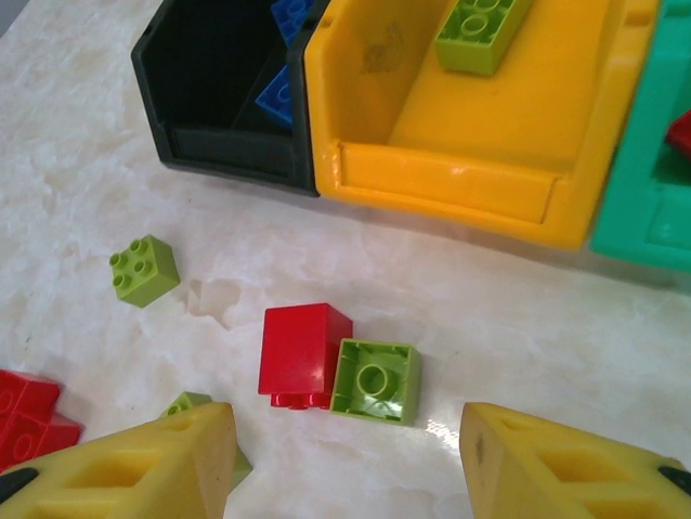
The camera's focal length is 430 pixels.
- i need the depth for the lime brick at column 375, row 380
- 18.4 cm
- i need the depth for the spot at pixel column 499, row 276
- 19.5 cm
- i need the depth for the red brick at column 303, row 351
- 18.1 cm
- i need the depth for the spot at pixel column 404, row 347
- 17.3 cm
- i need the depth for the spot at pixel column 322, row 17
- 18.5 cm
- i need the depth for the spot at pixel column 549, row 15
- 23.6 cm
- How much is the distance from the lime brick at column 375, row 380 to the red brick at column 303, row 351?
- 3.3 cm
